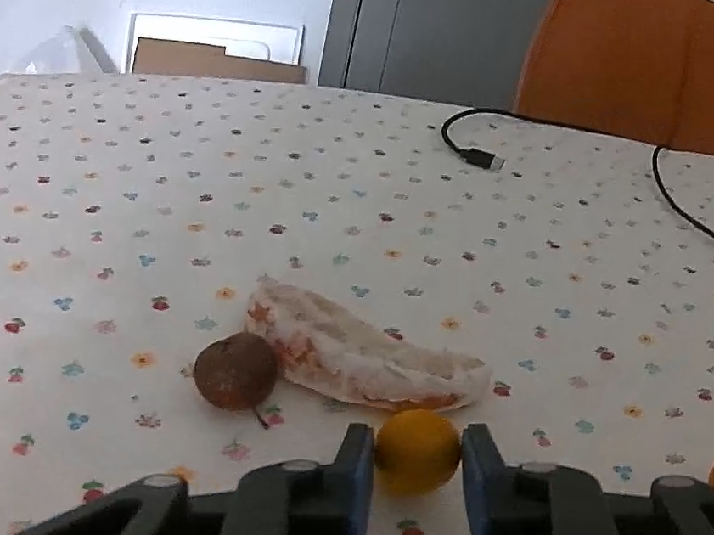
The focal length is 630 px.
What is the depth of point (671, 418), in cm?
22.8
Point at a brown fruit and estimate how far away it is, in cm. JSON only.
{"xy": [237, 372], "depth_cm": 18.1}
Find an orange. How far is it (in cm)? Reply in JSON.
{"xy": [416, 444], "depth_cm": 15.0}
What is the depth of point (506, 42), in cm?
161.9
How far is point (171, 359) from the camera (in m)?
0.200
